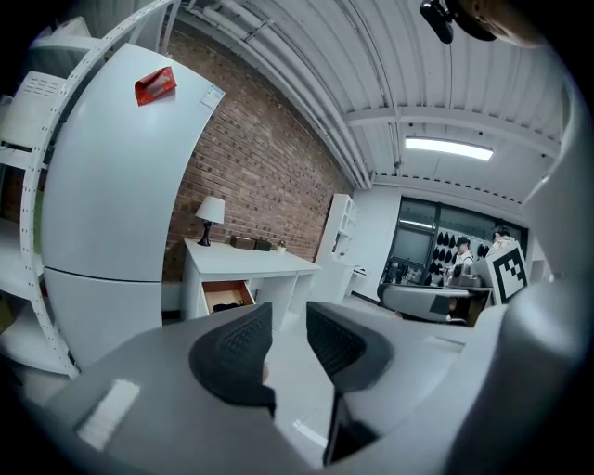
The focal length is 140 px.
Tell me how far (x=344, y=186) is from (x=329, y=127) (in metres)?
1.55

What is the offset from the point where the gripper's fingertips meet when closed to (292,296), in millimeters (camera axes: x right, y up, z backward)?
(-30, -671, -1470)

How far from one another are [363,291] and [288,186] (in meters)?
2.83

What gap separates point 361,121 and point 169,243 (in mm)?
2613

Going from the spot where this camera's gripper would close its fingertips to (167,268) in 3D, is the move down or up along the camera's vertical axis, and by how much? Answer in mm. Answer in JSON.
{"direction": "down", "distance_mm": 208}

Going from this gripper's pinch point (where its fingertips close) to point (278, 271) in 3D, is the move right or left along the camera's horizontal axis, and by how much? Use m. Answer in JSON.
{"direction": "left", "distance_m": 0.121}

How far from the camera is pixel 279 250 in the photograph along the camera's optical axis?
5.420 ft

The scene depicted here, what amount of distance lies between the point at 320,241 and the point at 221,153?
7.046ft

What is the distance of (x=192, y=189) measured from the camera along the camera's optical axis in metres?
0.90

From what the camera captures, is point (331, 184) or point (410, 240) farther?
point (410, 240)

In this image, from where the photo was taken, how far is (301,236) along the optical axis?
6.948 ft

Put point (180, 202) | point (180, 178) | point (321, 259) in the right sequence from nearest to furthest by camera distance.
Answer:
1. point (180, 178)
2. point (180, 202)
3. point (321, 259)

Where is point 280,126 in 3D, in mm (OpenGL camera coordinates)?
(-157, 1235, -1347)

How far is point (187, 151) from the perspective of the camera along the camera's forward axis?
0.40 metres

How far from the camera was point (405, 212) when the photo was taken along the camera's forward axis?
9.873 ft

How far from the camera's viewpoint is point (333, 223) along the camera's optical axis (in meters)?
2.44

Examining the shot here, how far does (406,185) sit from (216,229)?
152.06 inches

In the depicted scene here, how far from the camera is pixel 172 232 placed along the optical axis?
33.65 inches

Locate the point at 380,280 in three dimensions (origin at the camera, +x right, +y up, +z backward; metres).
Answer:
(1.929, -1.024, -2.798)

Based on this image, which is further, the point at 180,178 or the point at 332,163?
the point at 332,163

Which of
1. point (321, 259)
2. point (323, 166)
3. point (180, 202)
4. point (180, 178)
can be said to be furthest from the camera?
point (321, 259)

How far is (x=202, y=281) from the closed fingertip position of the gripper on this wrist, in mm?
725

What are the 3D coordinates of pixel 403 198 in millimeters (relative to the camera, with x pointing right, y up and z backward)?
(2841, 981, -3064)

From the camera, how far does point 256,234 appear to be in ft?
4.86

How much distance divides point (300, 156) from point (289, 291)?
164.7 centimetres

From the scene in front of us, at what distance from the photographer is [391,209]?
2930mm

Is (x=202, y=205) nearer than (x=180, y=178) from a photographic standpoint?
No
